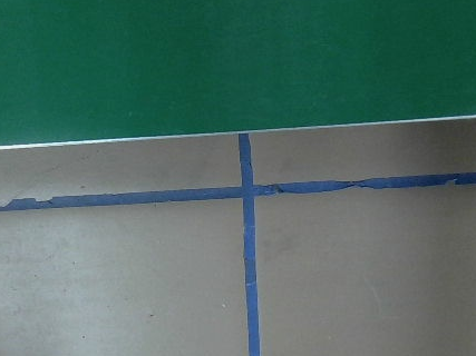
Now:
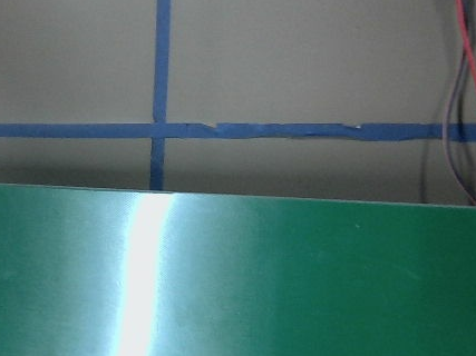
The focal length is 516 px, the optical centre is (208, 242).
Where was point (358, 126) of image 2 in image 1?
out of view
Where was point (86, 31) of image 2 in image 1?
out of view
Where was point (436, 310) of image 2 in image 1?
out of view
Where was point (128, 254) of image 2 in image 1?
out of view
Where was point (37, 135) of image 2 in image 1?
out of view
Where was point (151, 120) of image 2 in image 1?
out of view
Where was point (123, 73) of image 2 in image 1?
out of view
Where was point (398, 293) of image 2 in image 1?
out of view
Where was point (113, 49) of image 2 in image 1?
out of view
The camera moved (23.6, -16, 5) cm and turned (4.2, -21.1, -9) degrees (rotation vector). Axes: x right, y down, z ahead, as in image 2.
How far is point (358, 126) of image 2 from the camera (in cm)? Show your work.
In image 1: out of view, so can't triangulate
Estimated depth ~ 30.2 cm
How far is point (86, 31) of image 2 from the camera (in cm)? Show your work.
In image 1: out of view, so can't triangulate
Estimated depth ~ 37.2 cm
